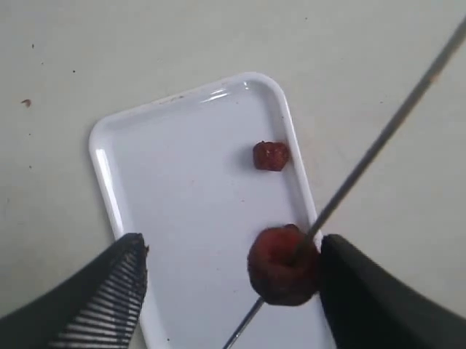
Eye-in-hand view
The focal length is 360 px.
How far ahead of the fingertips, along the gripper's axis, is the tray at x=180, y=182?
That'd be 19.9cm.
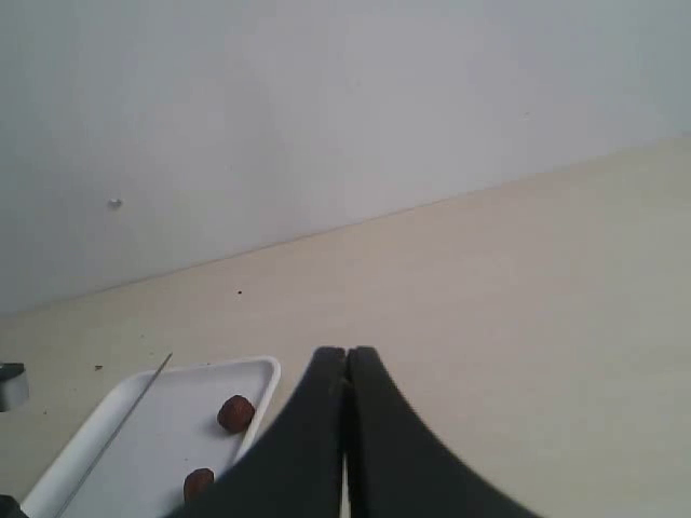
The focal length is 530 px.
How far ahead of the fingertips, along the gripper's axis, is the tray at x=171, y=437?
That'd be 26.1cm.
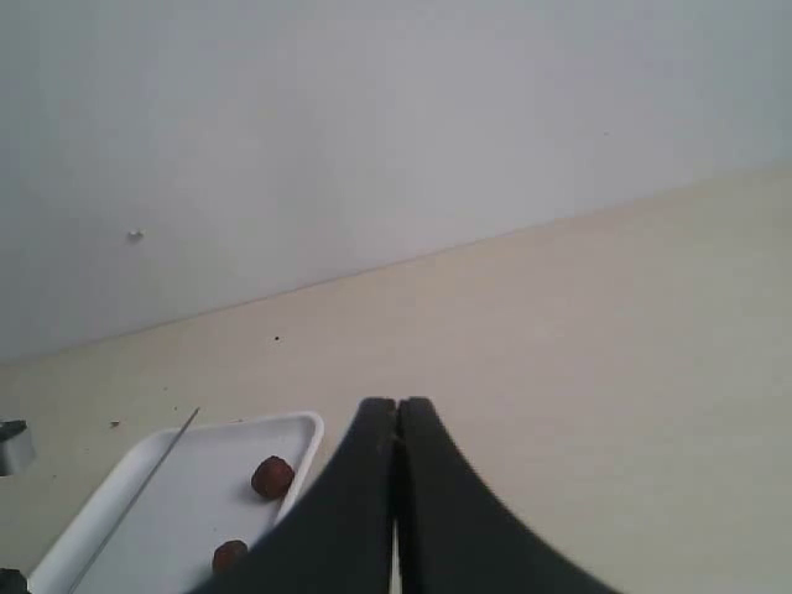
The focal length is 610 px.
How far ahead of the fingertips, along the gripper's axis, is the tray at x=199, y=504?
That'd be 26.0cm.
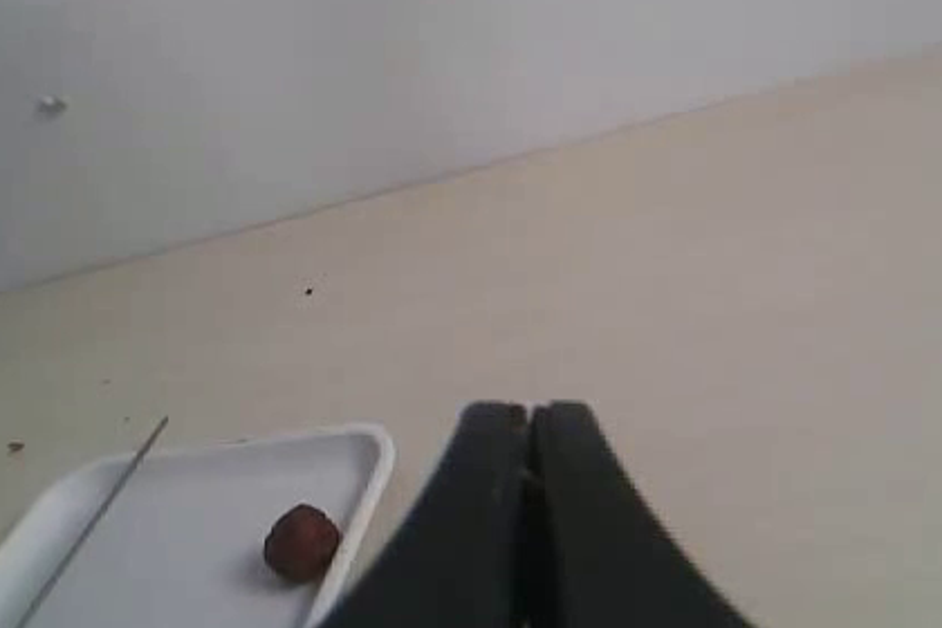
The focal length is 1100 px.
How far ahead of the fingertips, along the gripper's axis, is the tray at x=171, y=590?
That'd be 26.1cm.
